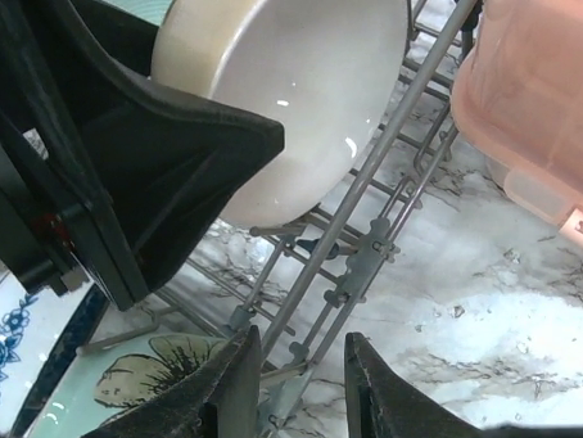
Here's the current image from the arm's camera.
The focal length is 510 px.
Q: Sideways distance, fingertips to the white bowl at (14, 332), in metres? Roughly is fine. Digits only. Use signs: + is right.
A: -0.14
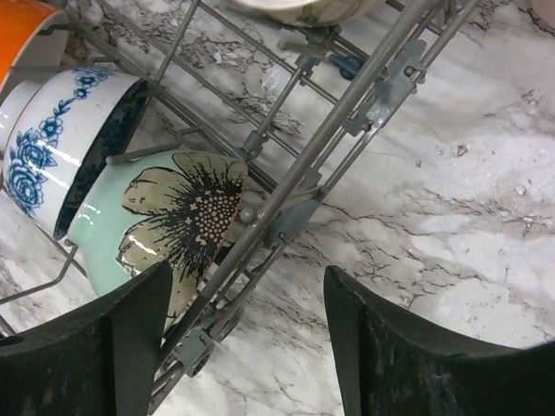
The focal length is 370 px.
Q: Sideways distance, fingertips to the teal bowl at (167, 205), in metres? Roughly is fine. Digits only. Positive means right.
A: -0.04
